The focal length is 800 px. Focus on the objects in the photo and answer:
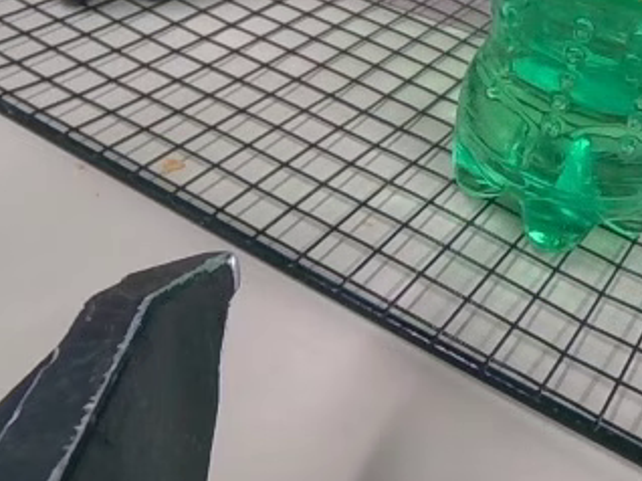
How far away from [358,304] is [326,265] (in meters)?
0.013

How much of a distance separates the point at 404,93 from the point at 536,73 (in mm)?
86

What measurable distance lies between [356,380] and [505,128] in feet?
0.233

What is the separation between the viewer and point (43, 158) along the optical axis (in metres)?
0.222

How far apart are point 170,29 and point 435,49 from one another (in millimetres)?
93

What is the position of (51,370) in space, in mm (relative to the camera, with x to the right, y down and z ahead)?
(-23, 11, 72)

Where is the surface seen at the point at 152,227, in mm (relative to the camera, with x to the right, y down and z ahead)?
(-41, -4, 206)

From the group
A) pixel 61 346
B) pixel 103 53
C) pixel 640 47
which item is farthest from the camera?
pixel 103 53

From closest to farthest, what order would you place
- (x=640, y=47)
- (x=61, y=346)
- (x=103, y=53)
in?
(x=61, y=346), (x=640, y=47), (x=103, y=53)

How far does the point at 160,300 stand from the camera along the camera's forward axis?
0.082 metres

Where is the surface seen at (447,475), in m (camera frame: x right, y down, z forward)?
(0.026, 0.047, 0.160)

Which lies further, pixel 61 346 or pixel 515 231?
pixel 515 231

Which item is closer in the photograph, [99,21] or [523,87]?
[523,87]

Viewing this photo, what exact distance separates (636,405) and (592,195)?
0.173 ft

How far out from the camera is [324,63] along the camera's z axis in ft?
0.889

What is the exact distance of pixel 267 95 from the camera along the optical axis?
0.822ft

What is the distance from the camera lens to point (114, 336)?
0.247 ft

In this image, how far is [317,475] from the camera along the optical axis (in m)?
0.159

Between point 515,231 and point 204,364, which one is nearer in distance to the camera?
point 204,364

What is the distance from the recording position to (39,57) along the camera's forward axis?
25.5cm

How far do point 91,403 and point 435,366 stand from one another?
0.122 m

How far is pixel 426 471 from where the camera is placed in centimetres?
16.1

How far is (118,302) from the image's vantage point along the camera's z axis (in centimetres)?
8.1
